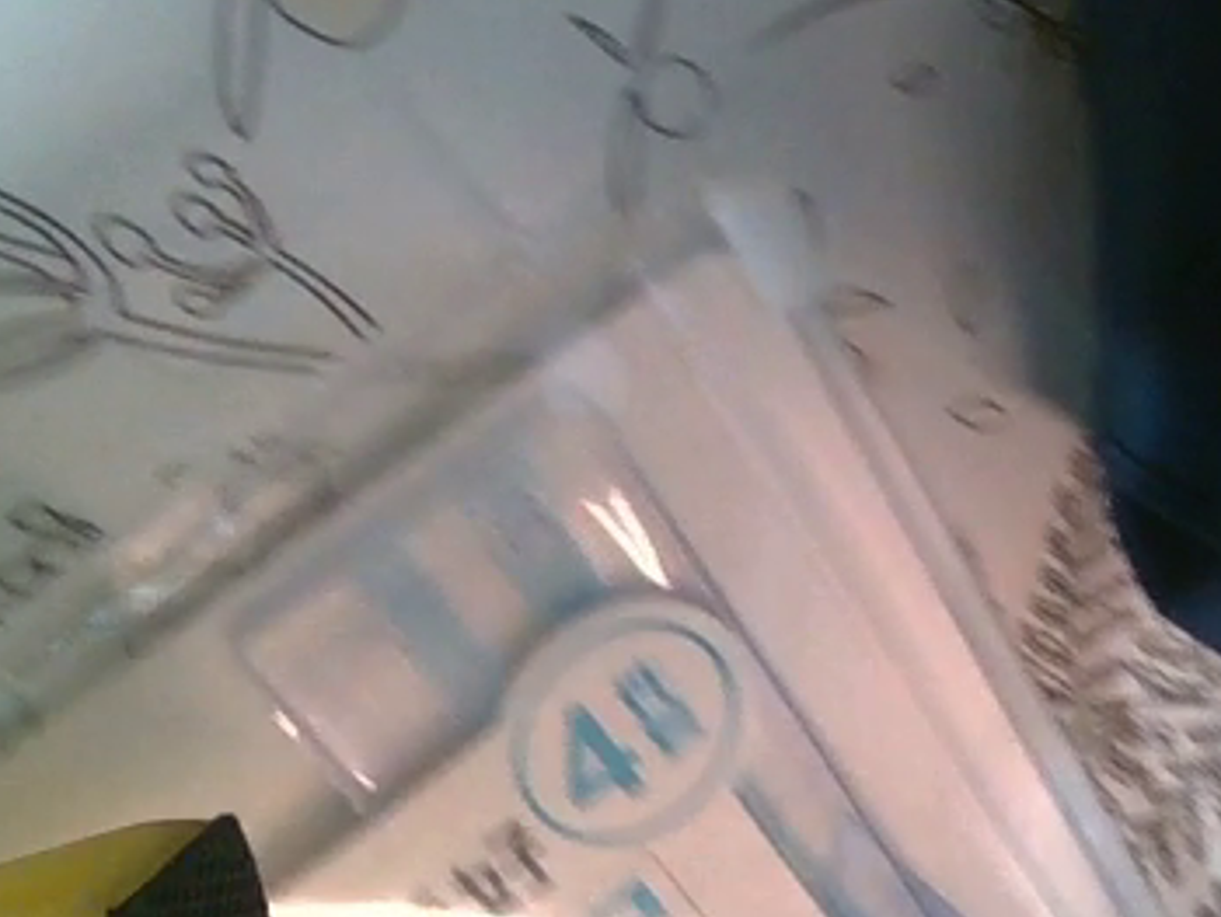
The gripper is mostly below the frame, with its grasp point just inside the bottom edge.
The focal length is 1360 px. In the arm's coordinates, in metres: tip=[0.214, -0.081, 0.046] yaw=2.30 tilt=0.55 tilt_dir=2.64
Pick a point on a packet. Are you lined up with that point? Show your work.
Packet: at (629, 908)
Going straight down, the gripper lands at: (630, 665)
Offset right in the image ≈ -0.001 m
Offset up in the image ≈ -0.027 m
Image right, in the arm's axes = (cos(yaw), sin(yaw)) = (cos(2.30), sin(2.30)) = (-0.666, 0.746)
Image up, in the arm's axes = (-sin(yaw), cos(yaw)) = (-0.746, -0.666)
Move = offset right * image right + offset up * image up = -0.001 * (-0.666, 0.746) + (-0.027) * (-0.746, -0.666) = (0.021, 0.017) m
New position = tip + move = (0.214, -0.081) + (0.021, 0.017) = (0.235, -0.064) m
Length of the move = sqrt(0.021^2 + 0.017^2) = 0.027 m
Lined up (within 0.02 m)? 0.027 >= 0.02, so no
